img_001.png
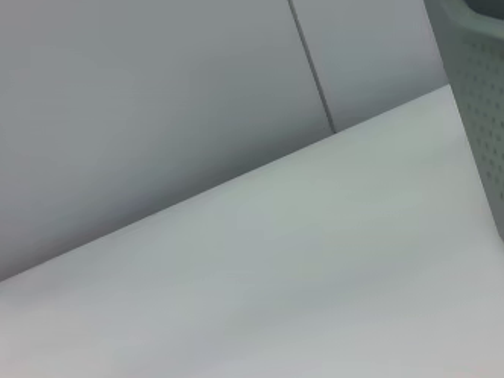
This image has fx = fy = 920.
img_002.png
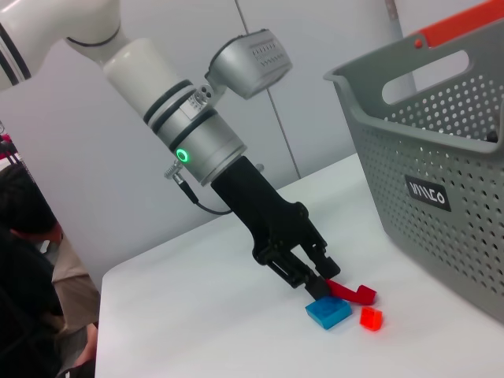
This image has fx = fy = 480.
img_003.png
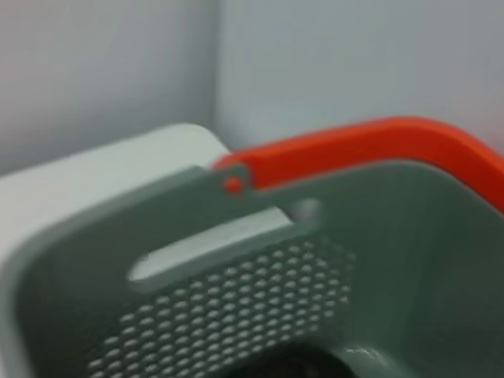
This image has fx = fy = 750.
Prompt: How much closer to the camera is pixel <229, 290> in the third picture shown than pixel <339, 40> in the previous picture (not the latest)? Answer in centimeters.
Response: 40.7 centimetres

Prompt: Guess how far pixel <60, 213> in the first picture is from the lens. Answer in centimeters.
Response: roughly 80.7 centimetres

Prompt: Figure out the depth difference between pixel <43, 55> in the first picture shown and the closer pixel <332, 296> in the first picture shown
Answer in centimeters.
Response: roughly 19.2 centimetres

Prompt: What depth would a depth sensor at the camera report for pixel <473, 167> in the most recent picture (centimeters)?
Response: roughly 37.8 centimetres

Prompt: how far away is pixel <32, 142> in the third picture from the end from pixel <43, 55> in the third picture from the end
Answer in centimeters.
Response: roughly 7.5 centimetres

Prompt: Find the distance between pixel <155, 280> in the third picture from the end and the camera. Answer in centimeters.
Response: roughly 68.0 centimetres

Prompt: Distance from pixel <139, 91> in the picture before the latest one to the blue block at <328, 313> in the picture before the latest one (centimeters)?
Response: roughly 26.7 centimetres

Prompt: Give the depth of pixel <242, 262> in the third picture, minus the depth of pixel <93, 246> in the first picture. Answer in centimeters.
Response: -38.1 centimetres

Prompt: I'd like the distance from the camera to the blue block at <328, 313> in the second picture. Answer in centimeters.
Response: roughly 44.7 centimetres

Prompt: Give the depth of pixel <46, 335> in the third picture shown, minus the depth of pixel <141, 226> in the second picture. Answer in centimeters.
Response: -45.6 centimetres

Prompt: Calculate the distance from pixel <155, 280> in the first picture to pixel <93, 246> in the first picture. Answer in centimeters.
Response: roughly 12.3 centimetres

